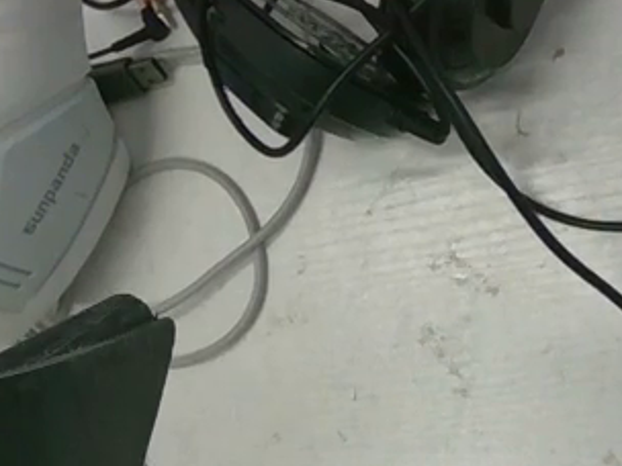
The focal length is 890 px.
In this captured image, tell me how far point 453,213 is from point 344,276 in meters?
0.050

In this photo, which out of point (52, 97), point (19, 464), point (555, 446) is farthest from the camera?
point (52, 97)

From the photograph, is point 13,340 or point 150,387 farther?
point 13,340

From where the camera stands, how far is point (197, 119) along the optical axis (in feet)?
1.239

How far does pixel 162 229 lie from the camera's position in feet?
1.259

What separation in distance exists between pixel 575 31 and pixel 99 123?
0.190 m

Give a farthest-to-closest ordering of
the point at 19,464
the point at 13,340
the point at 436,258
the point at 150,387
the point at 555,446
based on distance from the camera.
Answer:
the point at 13,340, the point at 436,258, the point at 555,446, the point at 150,387, the point at 19,464

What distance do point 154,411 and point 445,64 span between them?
6.28 inches

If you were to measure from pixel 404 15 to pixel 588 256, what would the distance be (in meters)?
0.106

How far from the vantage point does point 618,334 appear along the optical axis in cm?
29.0

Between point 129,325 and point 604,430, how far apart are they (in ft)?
0.673

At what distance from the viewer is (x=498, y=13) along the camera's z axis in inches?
10.70

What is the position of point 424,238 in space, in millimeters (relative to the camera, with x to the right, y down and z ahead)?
(43, 2, 326)

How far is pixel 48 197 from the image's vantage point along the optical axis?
0.352m

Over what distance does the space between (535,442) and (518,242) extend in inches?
2.75

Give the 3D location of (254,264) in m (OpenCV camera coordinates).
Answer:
(-0.021, 0.012, 0.361)

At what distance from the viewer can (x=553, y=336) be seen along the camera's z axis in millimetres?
301

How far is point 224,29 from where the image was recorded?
0.949ft

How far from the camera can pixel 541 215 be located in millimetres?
305

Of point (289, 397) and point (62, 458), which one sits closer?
point (62, 458)

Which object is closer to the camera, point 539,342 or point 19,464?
point 19,464

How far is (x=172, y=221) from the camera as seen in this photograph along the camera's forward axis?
0.382 meters

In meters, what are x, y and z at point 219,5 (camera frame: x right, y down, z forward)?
(-0.028, -0.073, 0.288)
